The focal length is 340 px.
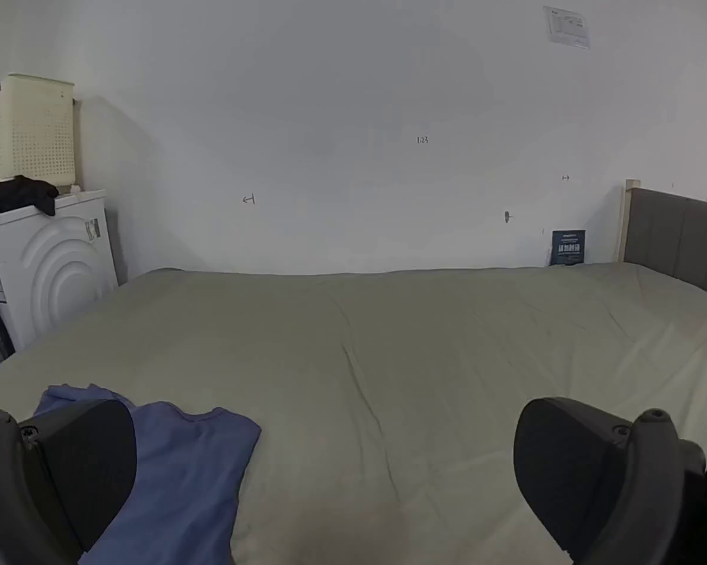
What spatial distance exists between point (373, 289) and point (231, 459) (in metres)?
0.690

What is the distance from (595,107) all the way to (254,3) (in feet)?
4.671

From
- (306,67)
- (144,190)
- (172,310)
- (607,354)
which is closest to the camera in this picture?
(607,354)

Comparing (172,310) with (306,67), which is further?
(306,67)

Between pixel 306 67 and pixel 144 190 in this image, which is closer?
pixel 306 67

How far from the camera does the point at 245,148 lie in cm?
111.2

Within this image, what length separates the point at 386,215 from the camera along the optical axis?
47.16 inches

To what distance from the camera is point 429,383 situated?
59.0 cm

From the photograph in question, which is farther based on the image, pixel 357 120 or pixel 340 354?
pixel 357 120

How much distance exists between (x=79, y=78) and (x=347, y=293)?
4.971 ft

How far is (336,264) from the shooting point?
1.260 metres

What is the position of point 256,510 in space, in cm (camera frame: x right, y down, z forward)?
(-11.1, 28.5, 34.7)

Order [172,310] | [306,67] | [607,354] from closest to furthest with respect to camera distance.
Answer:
1. [607,354]
2. [172,310]
3. [306,67]

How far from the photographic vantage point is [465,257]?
125.3 cm

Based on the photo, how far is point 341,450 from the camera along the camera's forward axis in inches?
17.69

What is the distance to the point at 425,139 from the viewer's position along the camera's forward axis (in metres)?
1.103

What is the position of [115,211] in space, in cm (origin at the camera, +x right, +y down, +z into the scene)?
(-102.5, -28.1, 118.8)

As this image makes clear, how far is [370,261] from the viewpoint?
49.47 inches

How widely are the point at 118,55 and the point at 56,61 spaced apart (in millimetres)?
442

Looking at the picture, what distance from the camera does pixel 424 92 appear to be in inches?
41.09

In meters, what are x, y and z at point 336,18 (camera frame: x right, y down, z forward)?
(-0.045, -0.932, 0.944)

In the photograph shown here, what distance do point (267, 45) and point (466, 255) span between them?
108.1 centimetres

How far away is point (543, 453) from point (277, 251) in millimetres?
1228
